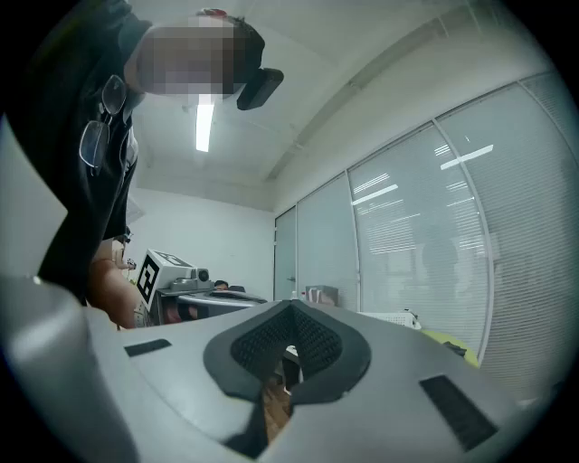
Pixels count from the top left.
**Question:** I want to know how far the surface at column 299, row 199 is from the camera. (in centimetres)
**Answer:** 228.0 cm.

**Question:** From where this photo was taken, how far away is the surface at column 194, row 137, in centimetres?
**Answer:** 192.6 cm.

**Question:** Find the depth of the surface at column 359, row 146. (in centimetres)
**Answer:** 135.4 cm.

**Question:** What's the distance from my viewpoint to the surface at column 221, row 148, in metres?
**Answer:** 2.307 m.

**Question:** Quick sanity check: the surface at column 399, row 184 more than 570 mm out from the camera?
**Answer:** Yes.

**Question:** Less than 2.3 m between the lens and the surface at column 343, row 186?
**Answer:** Yes.

